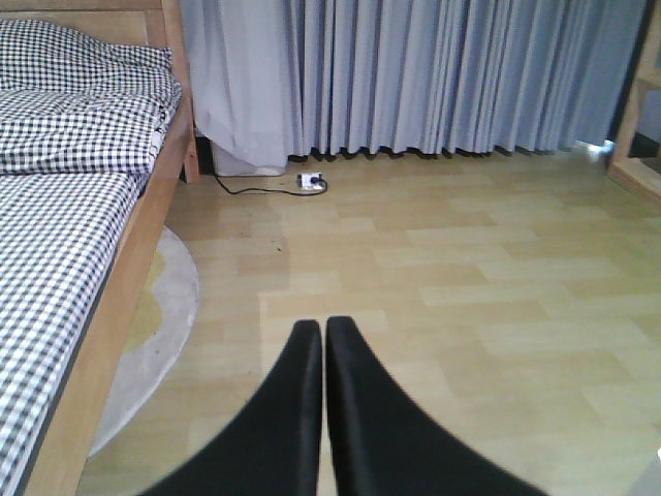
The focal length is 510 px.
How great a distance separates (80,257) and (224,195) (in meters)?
1.294

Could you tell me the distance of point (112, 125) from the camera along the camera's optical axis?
1.318 meters

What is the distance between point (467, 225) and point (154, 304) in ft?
3.976

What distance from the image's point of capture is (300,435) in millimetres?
73

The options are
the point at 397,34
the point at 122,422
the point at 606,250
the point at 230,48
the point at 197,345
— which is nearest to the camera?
the point at 122,422

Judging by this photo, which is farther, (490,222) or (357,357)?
(490,222)

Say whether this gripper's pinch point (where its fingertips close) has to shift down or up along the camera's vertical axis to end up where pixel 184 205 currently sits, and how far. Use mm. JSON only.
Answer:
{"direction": "up", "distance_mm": 118}

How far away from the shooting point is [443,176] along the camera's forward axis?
8.034 feet

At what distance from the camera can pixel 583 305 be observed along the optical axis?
1609 mm

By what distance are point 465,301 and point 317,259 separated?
0.516 metres

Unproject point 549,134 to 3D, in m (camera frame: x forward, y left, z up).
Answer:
(2.636, -1.177, 0.469)

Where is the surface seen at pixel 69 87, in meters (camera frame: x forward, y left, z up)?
(1.748, 0.851, 0.473)

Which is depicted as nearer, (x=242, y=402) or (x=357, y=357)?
(x=357, y=357)

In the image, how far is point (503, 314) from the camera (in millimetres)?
1560

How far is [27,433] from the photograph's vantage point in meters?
0.664

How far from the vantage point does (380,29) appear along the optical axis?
229.3 centimetres

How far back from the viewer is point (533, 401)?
127.3 cm

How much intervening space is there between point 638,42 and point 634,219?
0.905 metres

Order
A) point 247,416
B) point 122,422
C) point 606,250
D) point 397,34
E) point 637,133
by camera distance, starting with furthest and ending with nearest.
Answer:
point 637,133, point 397,34, point 606,250, point 122,422, point 247,416

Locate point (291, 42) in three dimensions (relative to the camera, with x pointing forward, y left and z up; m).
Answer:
(2.260, 0.125, 0.809)

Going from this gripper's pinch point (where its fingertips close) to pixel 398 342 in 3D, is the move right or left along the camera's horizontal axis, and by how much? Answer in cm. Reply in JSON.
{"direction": "right", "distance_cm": 22.0}

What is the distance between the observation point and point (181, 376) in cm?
131.8

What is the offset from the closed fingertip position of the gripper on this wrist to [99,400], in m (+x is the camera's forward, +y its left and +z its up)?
(0.806, 0.397, -0.284)

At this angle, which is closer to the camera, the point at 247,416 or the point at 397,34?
the point at 247,416

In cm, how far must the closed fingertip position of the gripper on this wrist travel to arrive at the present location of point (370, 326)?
141.4

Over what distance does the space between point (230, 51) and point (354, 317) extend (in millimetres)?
1247

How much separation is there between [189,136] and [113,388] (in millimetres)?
1198
